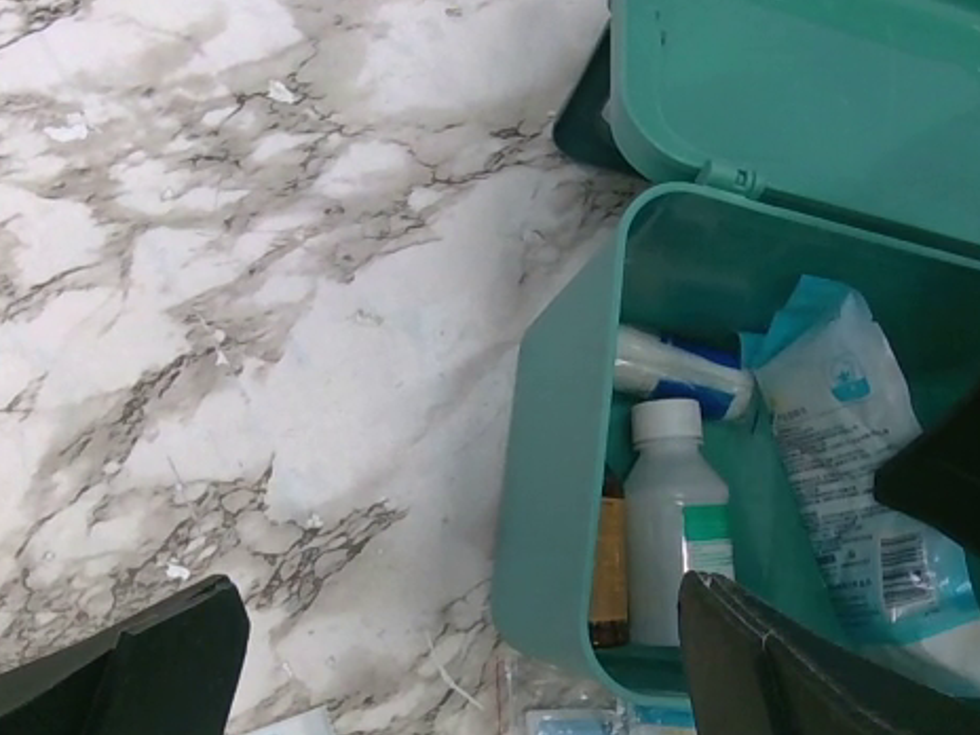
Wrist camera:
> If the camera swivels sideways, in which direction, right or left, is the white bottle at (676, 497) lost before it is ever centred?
Left
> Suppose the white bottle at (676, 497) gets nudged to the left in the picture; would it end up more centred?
Yes
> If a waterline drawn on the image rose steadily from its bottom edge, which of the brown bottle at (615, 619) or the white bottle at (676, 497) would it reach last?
The white bottle
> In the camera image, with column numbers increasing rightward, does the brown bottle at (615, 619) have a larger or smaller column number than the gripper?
Larger
